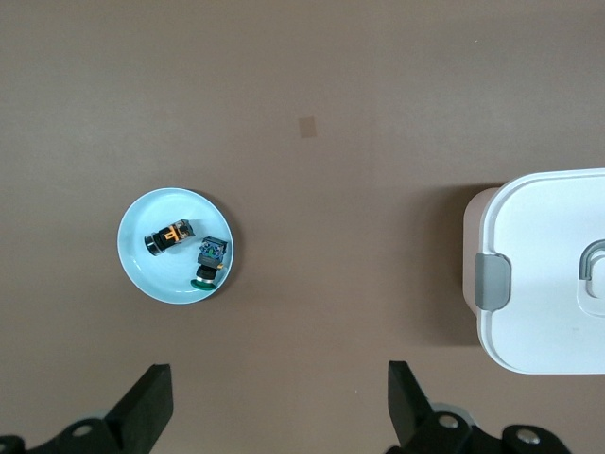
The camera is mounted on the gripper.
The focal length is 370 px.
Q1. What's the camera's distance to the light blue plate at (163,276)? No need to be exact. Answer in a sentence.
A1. From the look of it, the light blue plate at (163,276) is 23 inches from the camera.

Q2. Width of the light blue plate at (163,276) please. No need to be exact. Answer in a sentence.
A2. The real-world width of the light blue plate at (163,276) is close to 7 inches.

